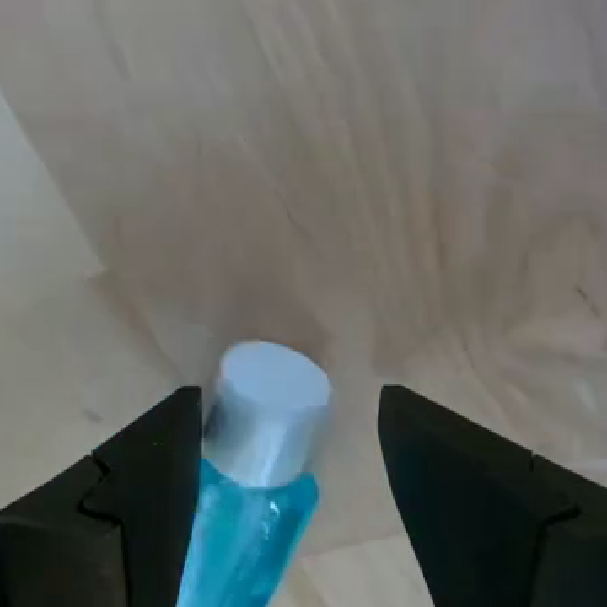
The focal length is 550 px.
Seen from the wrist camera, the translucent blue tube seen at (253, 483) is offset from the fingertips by 0.6 centimeters to the left.
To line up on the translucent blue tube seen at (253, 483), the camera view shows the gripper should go down.
